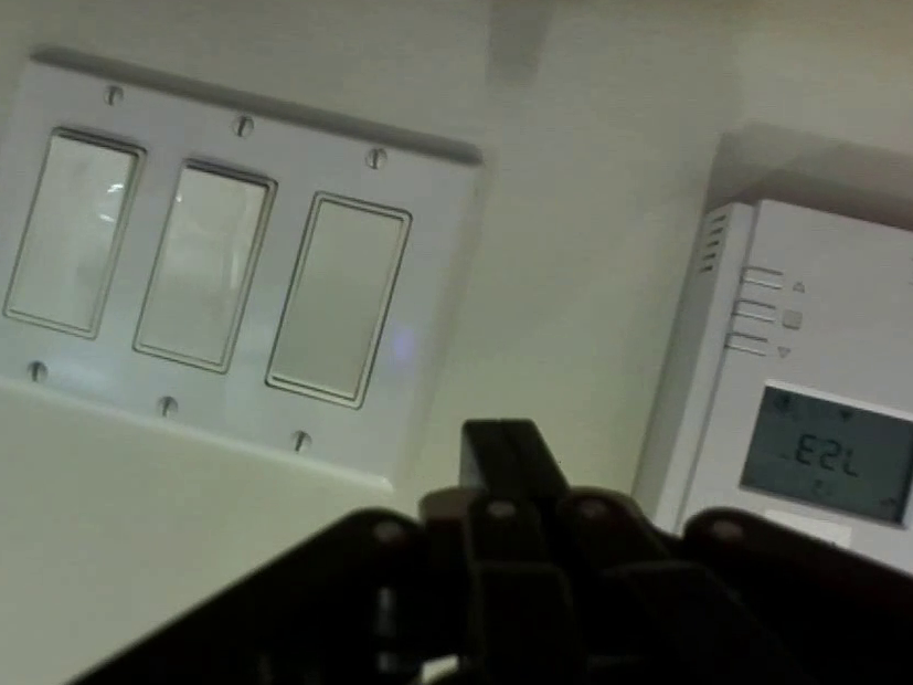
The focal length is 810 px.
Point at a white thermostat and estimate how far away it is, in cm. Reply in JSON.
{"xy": [826, 394], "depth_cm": 25.2}
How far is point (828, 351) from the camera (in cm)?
25.3
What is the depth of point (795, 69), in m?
0.27
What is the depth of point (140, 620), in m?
0.28
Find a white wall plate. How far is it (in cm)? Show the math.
Position in the image: (233, 201)
Edges: (175, 428), (260, 98)
Apparent size = √((260 − 175)² + (428 − 98)²) = 341 px
True size ≈ 11.7 cm
Distance = focal length × true size ÷ apparent size = 810 × 11.7 ÷ 341 = 27.8 cm
